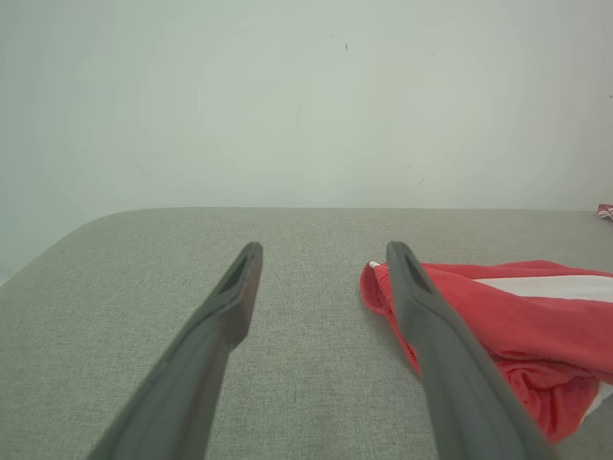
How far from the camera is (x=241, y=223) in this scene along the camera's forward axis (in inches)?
17.12

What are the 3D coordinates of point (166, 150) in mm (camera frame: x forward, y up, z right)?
(630, 159, -278)

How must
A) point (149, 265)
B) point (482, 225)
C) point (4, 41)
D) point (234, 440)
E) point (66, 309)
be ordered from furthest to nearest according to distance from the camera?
point (4, 41)
point (482, 225)
point (149, 265)
point (66, 309)
point (234, 440)

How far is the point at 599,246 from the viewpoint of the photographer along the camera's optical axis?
383 mm

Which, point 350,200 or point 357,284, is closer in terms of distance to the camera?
point 357,284

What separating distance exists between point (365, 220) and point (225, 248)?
19.8cm

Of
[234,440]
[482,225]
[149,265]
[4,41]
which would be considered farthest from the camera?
[4,41]

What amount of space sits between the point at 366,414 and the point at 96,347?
8.52 inches

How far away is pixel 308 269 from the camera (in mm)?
327

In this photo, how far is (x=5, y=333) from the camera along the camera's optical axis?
0.267 meters

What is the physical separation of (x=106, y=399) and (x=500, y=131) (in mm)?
763

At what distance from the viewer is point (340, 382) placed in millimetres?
217

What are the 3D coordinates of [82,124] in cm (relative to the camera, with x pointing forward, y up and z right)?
(60.6, 20.2, -43.0)

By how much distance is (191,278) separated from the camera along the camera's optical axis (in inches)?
12.60

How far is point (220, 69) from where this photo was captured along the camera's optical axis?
0.576 metres

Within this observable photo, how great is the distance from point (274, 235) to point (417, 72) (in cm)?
43.8

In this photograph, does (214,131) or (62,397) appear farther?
(214,131)

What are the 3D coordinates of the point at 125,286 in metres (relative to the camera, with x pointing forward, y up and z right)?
(0.315, -0.057, -0.183)

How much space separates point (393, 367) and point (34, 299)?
35.0 centimetres

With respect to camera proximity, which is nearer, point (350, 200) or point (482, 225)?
point (482, 225)

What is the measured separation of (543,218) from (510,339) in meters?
0.394

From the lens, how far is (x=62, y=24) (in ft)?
1.769

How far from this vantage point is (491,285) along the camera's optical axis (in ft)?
0.771
